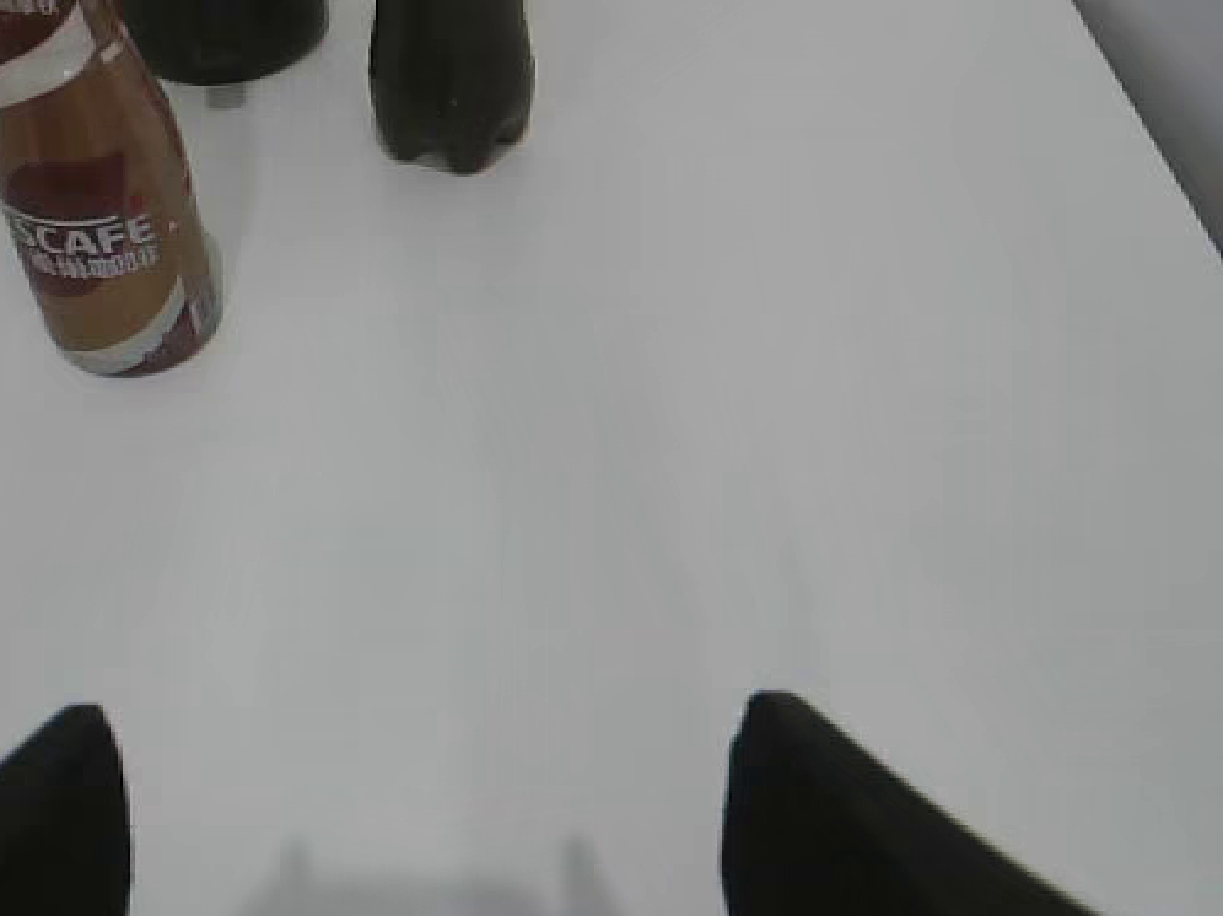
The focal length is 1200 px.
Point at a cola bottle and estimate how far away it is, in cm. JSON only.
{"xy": [450, 60], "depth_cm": 38.4}
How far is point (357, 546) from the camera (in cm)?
32.3
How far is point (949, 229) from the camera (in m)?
0.388
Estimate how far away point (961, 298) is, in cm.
36.9
